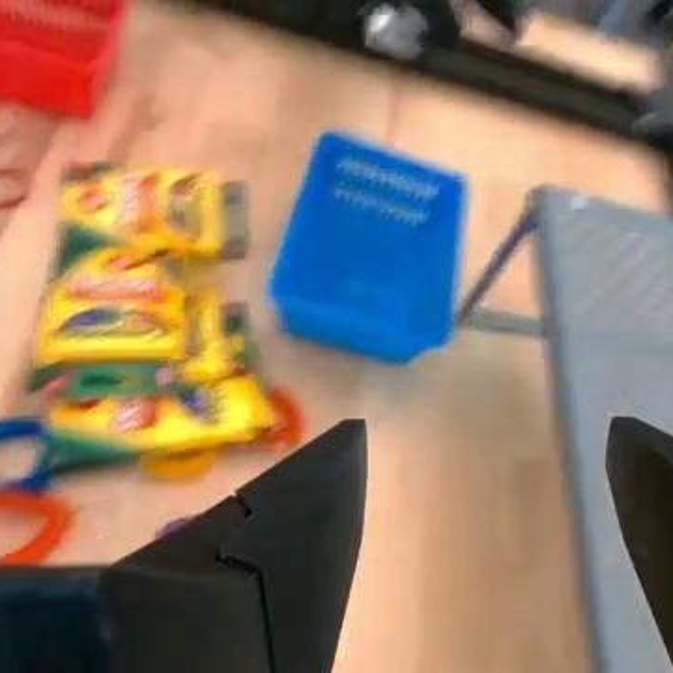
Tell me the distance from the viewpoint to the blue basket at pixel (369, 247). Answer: approximately 46.7 cm
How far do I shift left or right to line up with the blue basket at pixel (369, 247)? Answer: left: 5.6 cm
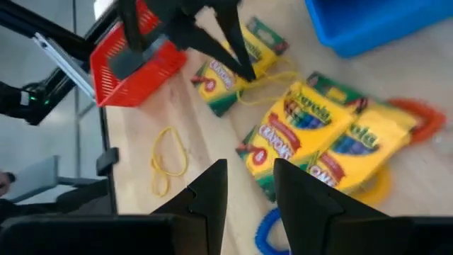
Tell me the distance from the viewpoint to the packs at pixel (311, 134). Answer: approximately 18.9 cm
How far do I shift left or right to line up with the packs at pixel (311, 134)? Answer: right: 5.9 cm
